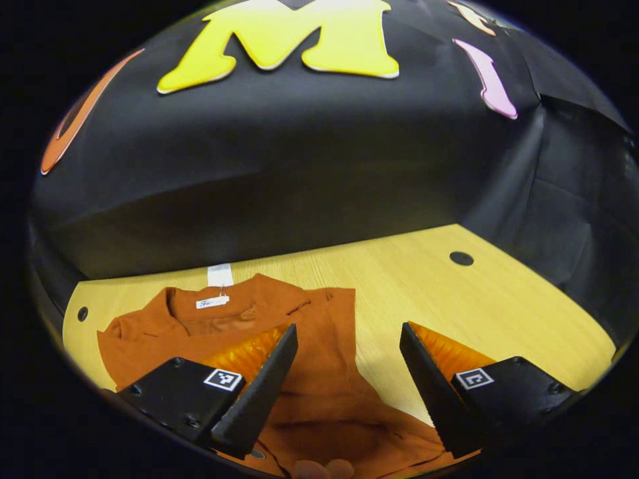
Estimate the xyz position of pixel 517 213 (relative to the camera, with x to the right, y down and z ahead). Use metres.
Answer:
(0.535, -0.086, 0.391)

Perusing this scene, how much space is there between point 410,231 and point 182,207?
44.7cm

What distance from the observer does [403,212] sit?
1.281 ft

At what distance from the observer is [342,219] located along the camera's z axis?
0.363m

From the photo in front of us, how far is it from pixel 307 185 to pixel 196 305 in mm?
280

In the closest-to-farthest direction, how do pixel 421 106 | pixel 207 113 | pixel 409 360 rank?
pixel 409 360
pixel 207 113
pixel 421 106

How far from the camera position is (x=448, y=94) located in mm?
246

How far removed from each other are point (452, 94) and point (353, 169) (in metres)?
0.269

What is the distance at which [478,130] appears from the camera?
295mm

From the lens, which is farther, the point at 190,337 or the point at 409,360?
the point at 190,337

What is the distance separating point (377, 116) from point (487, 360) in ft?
1.102

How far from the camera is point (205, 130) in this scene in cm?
21.1

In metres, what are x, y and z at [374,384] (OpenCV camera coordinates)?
(0.052, 0.181, 0.177)

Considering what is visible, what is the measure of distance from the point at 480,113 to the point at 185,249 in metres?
0.640

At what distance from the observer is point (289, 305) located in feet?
0.950

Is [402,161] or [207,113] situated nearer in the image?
[207,113]

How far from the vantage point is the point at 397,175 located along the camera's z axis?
330 mm

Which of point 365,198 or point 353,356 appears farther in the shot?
point 365,198

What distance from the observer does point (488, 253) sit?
369 millimetres

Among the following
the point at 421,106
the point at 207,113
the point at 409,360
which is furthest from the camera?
the point at 421,106

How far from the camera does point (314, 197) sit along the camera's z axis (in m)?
0.321

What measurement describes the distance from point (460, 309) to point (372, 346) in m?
0.149

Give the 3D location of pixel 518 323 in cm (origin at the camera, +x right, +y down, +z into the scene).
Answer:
(29.4, 14.8, 19.0)
